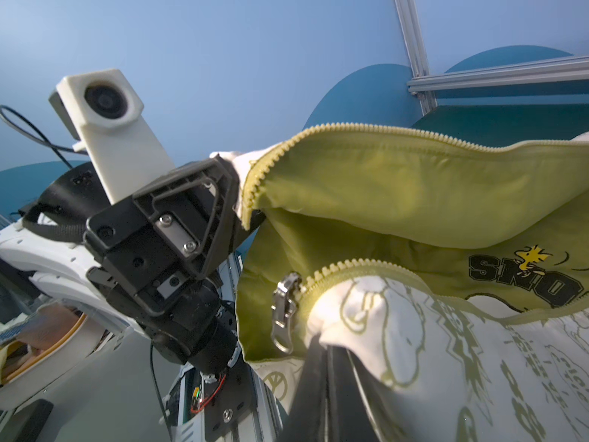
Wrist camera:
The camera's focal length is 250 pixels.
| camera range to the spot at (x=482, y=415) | 7.9 cm |
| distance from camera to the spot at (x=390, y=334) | 7.7 cm |
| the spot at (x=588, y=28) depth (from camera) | 36.1 cm |
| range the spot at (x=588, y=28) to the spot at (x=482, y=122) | 21.0 cm |
